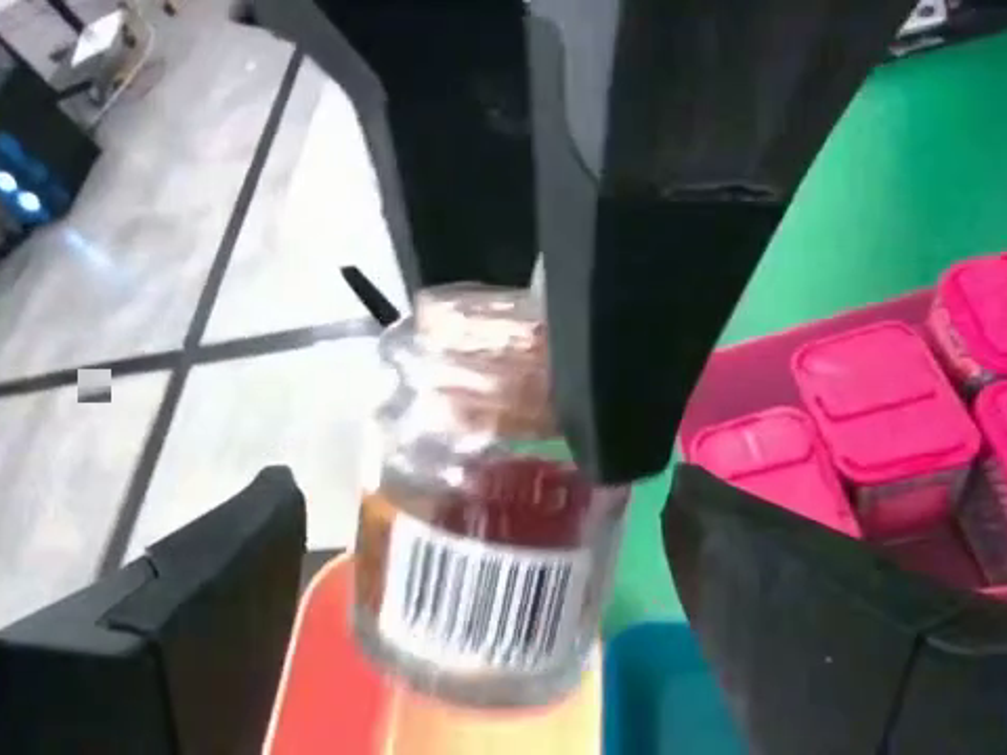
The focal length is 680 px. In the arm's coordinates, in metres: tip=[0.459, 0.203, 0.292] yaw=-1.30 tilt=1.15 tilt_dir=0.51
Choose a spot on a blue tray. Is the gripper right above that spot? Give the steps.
Blue tray: at (668, 716)
Spot straight below the gripper: (482, 505)
Gap right in the picture ≈ -0.023 m, after correcting for the viewing angle (in raw pixels, the point is right of the landing spot)
Gap up in the picture ≈ 0.042 m, after correcting for the viewing angle (in raw pixels, the point is below the landing spot)
Picture right, in the arm's axes = (cos(yaw), sin(yaw)) = (cos(-1.30), sin(-1.30)) = (0.267, -0.964)
Picture up, in the arm's axes = (-sin(yaw), cos(yaw)) = (0.964, 0.267)
Move = gap right · picture right + gap up · picture up = -0.023 · (0.267, -0.964) + 0.042 · (0.964, 0.267) = (0.034, 0.033) m
Goal = tip + move = (0.459, 0.203) + (0.034, 0.033) = (0.493, 0.236) m
Length of the move = √(0.034² + 0.033²) = 0.047 m
Lined up (within 0.02 m)? 0.047 ≥ 0.02, so no
